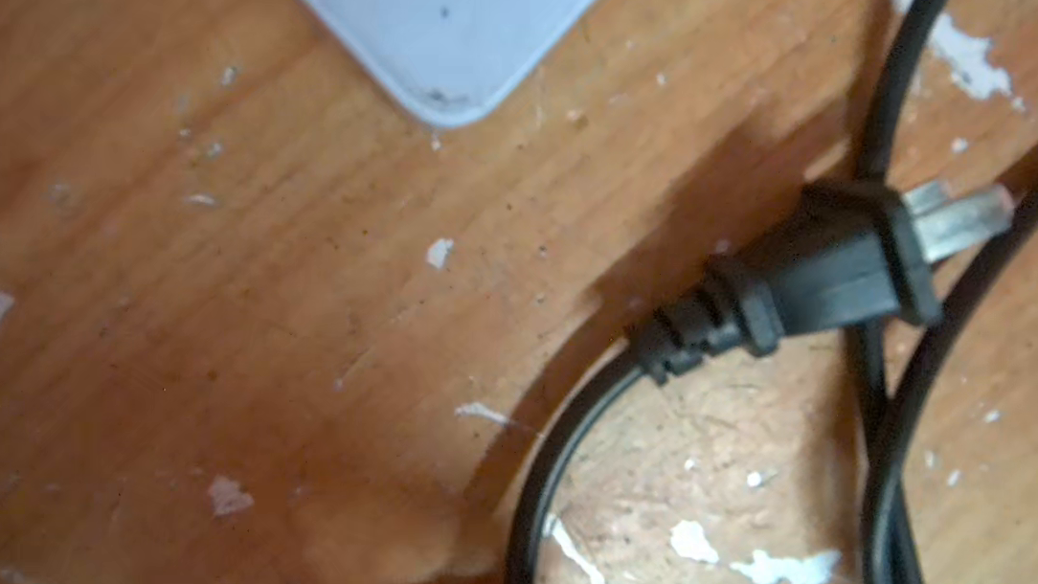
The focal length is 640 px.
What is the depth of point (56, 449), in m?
0.099
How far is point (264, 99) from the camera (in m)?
0.095
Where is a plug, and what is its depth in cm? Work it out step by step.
Position in the image: (843, 268)
Edges: (686, 293), (1009, 224)
Size in the image = sqrt((1009 - 686)**2 + (293 - 224)**2) = 330 px
True size ~ 5.1 cm
Depth = focal length * true size / size in the image = 640 * 5.1 / 330 = 9.9 cm
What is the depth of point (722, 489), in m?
0.113
